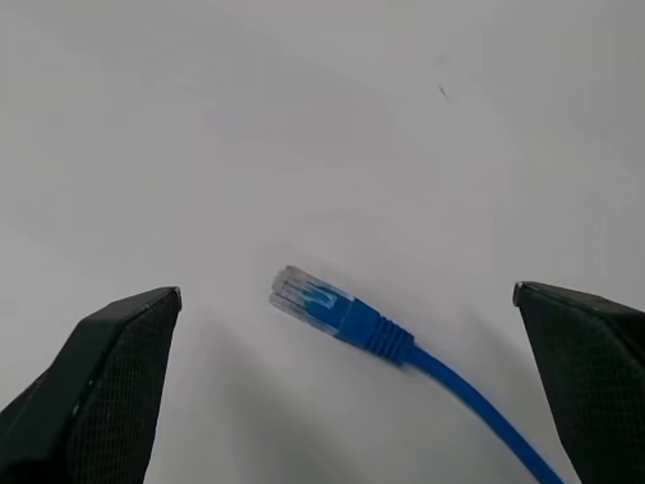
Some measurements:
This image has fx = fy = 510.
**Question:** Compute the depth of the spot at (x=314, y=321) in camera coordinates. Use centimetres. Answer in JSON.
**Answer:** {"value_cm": 14.5}

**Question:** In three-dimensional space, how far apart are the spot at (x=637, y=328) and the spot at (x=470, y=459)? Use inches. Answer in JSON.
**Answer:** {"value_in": 3.2}

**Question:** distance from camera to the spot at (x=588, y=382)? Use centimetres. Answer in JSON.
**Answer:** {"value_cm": 7.8}

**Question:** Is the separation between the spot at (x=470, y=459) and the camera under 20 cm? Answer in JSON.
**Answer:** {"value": true}

